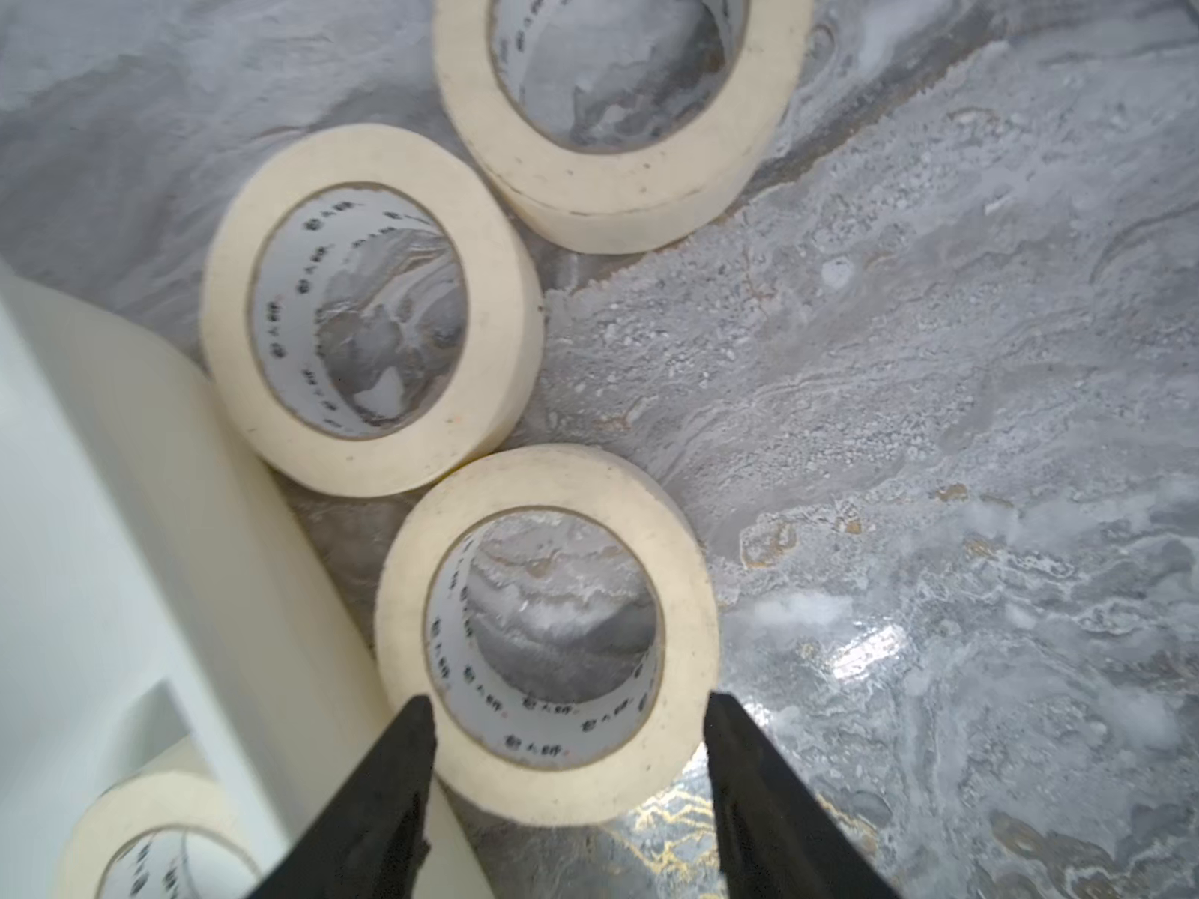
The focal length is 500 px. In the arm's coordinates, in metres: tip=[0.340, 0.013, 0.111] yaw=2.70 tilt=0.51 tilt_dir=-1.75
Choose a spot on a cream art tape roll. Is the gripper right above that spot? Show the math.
Cream art tape roll: pixel (550, 763)
Where the gripper would land: (614, 588)
Error right in the picture ~ -0.018 m
Error up in the picture ~ -0.047 m
Picture right, in the arm's axes = (cos(yaw), sin(yaw)) = (cos(2.70), sin(2.70)) = (-0.904, 0.427)
Picture up, in the arm's axes = (-sin(yaw), cos(yaw)) = (-0.427, -0.904)
Move = error right * picture right + error up * picture up = -0.018 * (-0.904, 0.427) + (-0.047) * (-0.427, -0.904) = (0.036, 0.035) m
Target = tip + move = (0.340, 0.013) + (0.036, 0.035) = (0.376, 0.048) m
Length of the move = sqrt(0.036**2 + 0.035**2) = 0.050 m
Lined up (within 0.02 m)? 0.050 >= 0.02, so no
